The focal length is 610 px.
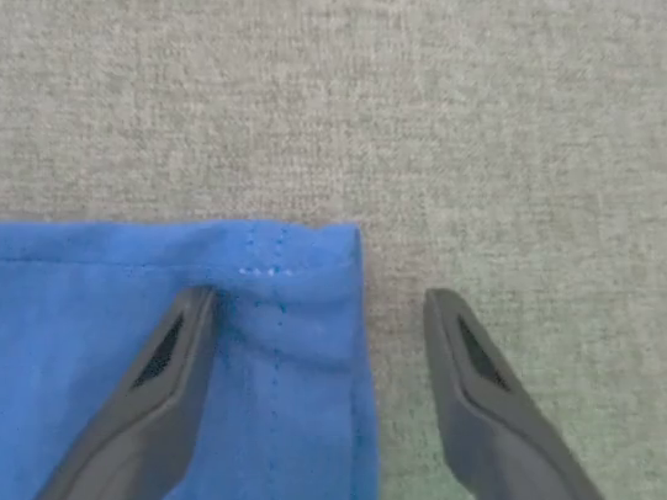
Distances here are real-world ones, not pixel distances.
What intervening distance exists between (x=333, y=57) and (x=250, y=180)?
30 millimetres

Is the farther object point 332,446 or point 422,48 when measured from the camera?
point 422,48

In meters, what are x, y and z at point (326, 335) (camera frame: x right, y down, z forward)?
(-0.001, 0.014, 0.099)

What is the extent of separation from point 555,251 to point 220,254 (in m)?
0.06

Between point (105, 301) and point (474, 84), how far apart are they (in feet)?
0.26

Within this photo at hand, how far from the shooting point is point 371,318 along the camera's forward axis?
0.349 ft

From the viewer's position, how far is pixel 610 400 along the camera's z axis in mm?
111

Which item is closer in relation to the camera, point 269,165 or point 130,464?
point 130,464

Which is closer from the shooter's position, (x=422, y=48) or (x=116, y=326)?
(x=116, y=326)

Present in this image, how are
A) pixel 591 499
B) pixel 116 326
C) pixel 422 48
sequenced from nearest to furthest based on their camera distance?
pixel 591 499 → pixel 116 326 → pixel 422 48

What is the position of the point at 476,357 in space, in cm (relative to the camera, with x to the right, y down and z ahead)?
(2.1, 1.6, 9.2)

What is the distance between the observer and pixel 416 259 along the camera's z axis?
0.361 feet

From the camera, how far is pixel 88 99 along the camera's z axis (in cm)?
10.7

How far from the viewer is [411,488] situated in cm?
10.3

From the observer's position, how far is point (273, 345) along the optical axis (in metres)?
0.10

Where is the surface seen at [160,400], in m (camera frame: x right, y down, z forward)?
(-0.023, 0.020, 0.080)

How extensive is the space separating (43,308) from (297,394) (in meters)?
0.04

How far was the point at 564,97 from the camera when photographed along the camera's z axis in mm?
122

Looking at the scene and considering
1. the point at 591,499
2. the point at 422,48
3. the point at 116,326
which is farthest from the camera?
the point at 422,48

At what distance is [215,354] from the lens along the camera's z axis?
3.77 inches

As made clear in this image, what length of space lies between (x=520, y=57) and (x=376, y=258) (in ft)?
0.17

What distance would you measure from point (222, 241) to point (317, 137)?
28 mm

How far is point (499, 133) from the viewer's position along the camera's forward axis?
0.12m
